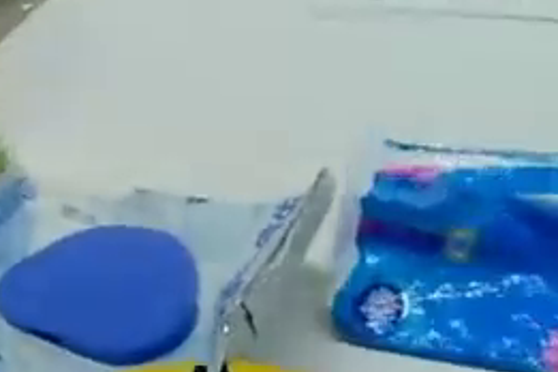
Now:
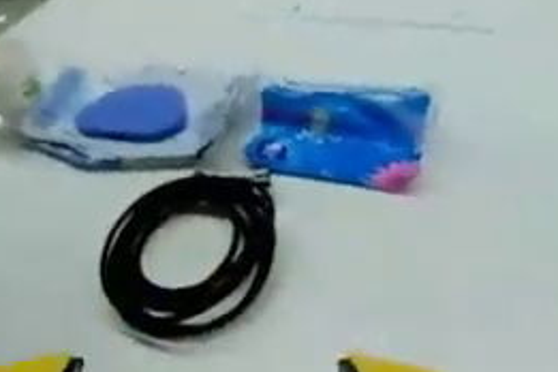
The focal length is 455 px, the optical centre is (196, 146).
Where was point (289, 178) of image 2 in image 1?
[410, 361]
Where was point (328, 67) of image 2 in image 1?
[443, 106]
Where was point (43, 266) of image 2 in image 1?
out of view
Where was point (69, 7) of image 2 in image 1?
[67, 9]
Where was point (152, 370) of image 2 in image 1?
out of view
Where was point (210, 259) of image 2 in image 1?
out of view
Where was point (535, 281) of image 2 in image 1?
out of view
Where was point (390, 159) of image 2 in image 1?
out of view
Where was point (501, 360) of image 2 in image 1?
out of view
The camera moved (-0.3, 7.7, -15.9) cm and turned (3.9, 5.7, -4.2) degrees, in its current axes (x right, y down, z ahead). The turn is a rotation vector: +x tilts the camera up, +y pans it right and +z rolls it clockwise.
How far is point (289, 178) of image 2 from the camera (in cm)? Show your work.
In image 1: (410, 361)
Lens distortion: too large to triangulate
Depth ≈ 30.9 cm
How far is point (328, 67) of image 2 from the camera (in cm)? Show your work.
In image 1: (443, 106)
Lens distortion: too large to triangulate
Depth ≈ 40.8 cm
